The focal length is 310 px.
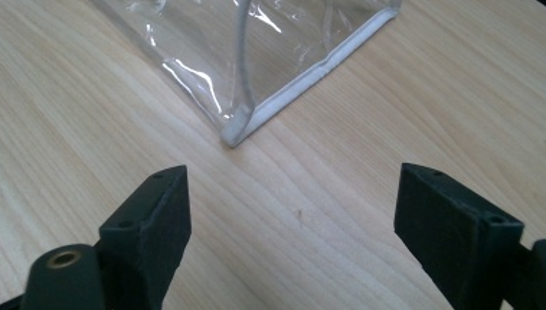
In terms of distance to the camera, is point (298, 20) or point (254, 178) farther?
point (298, 20)

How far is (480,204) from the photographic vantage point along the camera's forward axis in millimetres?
72

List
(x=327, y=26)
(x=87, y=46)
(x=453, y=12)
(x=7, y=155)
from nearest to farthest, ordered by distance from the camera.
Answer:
(x=7, y=155) < (x=87, y=46) < (x=327, y=26) < (x=453, y=12)

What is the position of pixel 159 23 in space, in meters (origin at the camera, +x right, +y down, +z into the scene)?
(-0.078, -0.090, 0.215)

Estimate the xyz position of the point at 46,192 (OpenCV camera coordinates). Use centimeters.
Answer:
(-11.1, 1.9, 15.1)

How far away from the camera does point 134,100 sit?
0.18m

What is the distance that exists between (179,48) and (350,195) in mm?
146

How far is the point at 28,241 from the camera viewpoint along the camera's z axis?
14.0 cm

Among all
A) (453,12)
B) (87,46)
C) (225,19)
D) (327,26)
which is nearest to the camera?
(87,46)

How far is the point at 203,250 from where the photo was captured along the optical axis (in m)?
0.15

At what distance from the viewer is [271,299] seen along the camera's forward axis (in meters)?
0.15

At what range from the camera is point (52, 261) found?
0.06 m

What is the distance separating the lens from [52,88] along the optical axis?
17.6 centimetres

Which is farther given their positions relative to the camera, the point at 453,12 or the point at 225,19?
the point at 453,12

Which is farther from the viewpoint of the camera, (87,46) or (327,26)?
(327,26)

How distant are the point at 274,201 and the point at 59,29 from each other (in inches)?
6.79

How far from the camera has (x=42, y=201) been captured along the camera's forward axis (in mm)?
149

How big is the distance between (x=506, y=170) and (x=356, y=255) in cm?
13.7

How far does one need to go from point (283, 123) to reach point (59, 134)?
126mm

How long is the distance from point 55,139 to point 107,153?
0.03 m

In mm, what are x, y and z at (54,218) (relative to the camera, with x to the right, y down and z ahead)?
(-105, 30, 146)

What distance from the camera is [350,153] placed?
0.656ft
